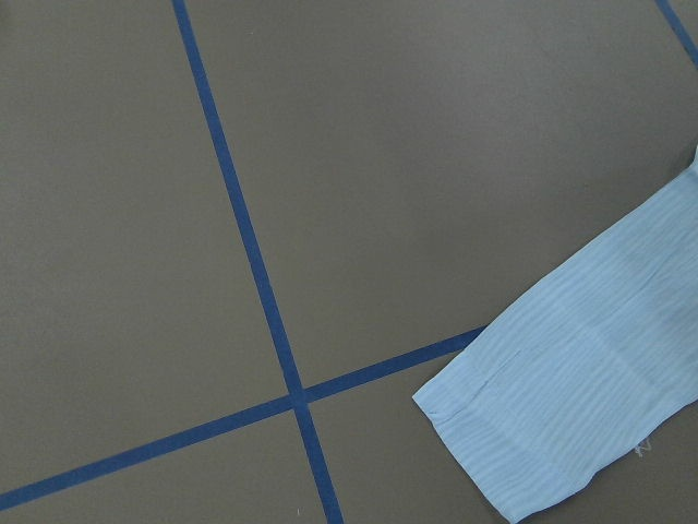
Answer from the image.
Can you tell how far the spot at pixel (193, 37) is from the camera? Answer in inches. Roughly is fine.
17 inches.
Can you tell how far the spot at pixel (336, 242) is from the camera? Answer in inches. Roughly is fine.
15 inches.
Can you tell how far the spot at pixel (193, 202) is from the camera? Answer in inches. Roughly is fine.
15 inches.
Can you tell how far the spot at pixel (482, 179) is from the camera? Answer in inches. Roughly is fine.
15 inches.
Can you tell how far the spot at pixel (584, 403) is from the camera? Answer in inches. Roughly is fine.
14 inches.
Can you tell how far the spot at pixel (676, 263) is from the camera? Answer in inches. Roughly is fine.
15 inches.
